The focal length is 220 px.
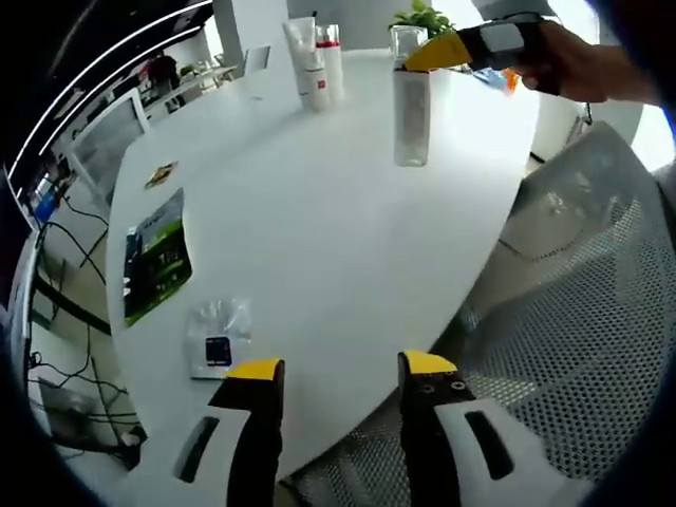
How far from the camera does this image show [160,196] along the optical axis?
0.824ft

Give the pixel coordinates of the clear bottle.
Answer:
(410,111)

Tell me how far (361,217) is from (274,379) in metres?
0.15

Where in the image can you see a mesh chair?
(549, 317)

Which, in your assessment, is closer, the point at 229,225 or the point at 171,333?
the point at 171,333

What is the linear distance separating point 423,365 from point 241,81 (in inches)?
41.86

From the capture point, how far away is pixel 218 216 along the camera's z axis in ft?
0.69

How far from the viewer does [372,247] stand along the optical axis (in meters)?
0.18

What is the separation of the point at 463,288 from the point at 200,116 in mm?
713

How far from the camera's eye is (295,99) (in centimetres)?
39.1

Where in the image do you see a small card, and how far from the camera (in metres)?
(161,174), 0.288 metres

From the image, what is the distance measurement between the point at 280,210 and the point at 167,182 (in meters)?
0.25

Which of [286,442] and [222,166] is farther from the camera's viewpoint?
[222,166]

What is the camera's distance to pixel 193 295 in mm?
163

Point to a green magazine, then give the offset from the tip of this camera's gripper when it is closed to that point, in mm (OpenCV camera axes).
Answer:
(156, 259), offset (-199, -44, 57)

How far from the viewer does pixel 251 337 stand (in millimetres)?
143

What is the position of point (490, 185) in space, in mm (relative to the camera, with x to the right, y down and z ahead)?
(174, -80, 213)

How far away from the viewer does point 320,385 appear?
0.12m

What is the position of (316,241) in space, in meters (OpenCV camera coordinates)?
(-0.022, -0.010, 0.184)

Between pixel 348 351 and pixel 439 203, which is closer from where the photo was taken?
pixel 348 351

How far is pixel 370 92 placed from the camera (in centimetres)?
39.2

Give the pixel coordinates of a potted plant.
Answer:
(423, 16)

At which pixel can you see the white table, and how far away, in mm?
[317,222], 195 mm
